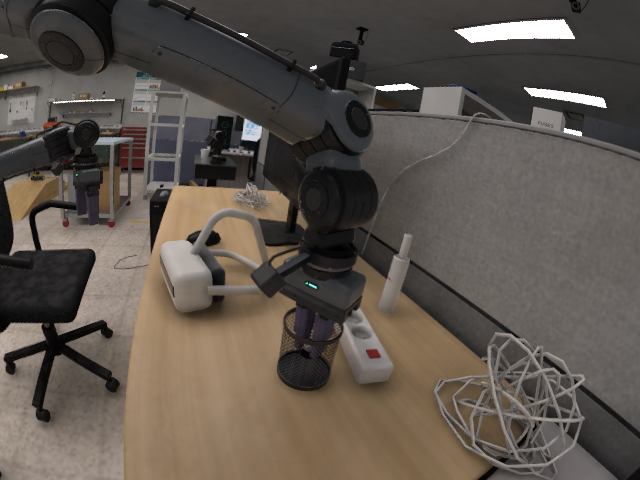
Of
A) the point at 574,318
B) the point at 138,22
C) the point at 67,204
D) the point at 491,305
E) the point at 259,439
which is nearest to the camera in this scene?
the point at 138,22

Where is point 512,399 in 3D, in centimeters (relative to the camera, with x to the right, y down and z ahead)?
(23.0, 19.1, 24.6)

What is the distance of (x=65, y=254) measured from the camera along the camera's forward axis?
2.837ft

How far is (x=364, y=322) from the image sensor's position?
1.603 ft

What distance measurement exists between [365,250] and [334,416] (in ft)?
2.013

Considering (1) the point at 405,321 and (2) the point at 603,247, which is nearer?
(2) the point at 603,247

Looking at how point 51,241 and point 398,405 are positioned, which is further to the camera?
point 51,241

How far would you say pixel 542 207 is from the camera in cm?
39.0

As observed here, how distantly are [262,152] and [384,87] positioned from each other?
15.876ft

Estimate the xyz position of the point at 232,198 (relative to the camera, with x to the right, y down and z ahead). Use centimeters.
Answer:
(-41.8, -19.8, 129.9)

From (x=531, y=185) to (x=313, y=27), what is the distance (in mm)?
3773

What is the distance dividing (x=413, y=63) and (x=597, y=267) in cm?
443.3

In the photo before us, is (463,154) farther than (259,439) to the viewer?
Yes

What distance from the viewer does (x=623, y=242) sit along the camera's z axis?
9.89 inches

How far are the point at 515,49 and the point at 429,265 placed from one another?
10.147 ft

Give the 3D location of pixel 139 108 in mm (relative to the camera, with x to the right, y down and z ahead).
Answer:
(-3910, -2849, 4808)

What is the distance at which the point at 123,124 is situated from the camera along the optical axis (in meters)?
4.780

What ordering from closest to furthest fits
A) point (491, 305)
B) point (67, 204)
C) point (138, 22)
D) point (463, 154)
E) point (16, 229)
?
point (138, 22), point (491, 305), point (463, 154), point (67, 204), point (16, 229)

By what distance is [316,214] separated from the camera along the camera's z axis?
281 millimetres

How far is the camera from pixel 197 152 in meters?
4.320

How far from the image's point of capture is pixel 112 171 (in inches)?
84.42

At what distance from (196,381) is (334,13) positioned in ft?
11.558

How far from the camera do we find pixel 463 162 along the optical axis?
55.2cm
